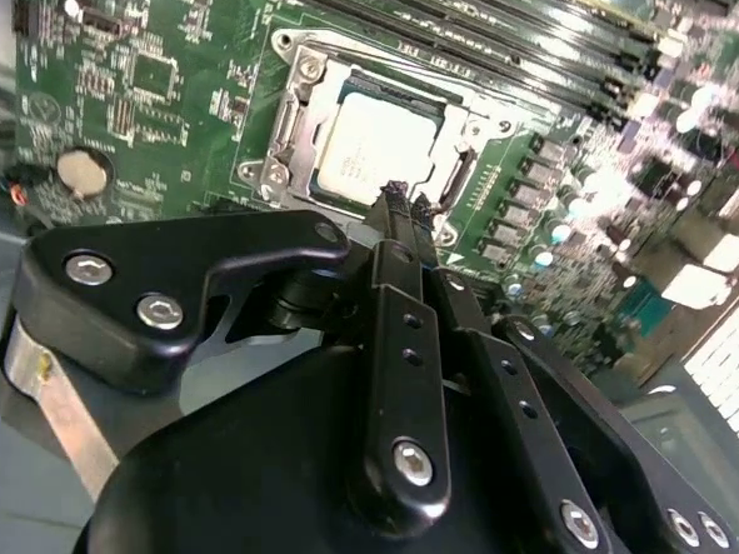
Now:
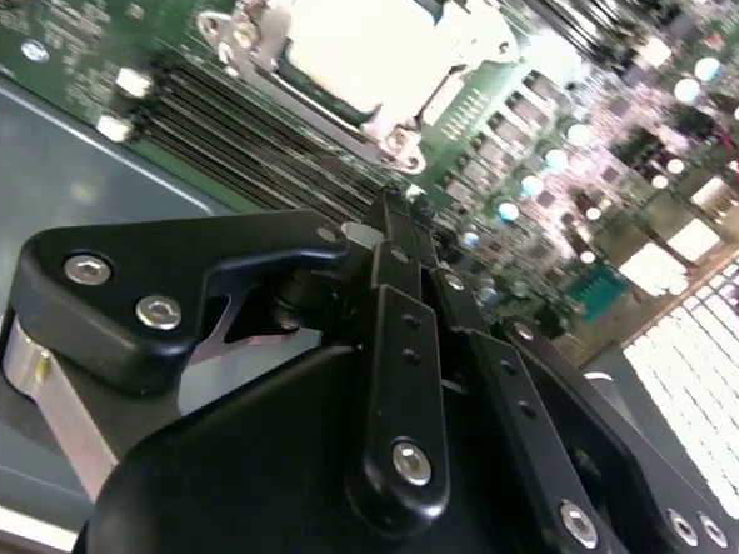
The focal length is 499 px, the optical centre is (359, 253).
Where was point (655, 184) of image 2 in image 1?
[679, 207]
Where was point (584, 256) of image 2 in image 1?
[626, 282]
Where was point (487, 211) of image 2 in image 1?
[524, 260]
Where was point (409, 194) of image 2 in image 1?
[450, 262]
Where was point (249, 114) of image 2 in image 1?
hidden
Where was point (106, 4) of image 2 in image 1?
[162, 176]
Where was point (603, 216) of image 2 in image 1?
[636, 240]
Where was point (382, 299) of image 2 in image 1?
on the gripper
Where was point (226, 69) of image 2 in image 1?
[269, 202]
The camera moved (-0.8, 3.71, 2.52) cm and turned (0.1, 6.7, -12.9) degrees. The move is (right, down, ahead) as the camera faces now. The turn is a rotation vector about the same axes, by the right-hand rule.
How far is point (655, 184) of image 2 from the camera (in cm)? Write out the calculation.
Same point in image 1: (679, 207)
Lens distortion: small
With the camera's turn undone = (679, 207) rotated by (-0.1, -6.7, 12.9) degrees = (604, 272)
Parallax in y = 272 − 184 = 88 px
Pixels from centre = 272 − 253 = 19 px
Depth = (focal length × move down − pixels from centre × move ahead) / parallax = (499 × 3.71 − 19 × 2.52) / 88 = (1851.29 − 47.88) / 88 = 1803.41 / 88 = 20.5 cm
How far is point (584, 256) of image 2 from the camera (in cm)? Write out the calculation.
Same point in image 1: (626, 282)
Lens distortion: small
With the camera's turn undone = (626, 282) rotated by (-0.1, -6.7, 12.9) degrees = (543, 331)
Parallax in y = 331 − 256 = 75 px
Pixels from centre = 331 − 253 = 78 px
Depth = (focal length × move down − pixels from centre × move ahead) / parallax = (499 × 3.71 − 78 × 2.52) / 75 = (1851.29 − 196.56) / 75 = 1654.73 / 75 = 22.1 cm
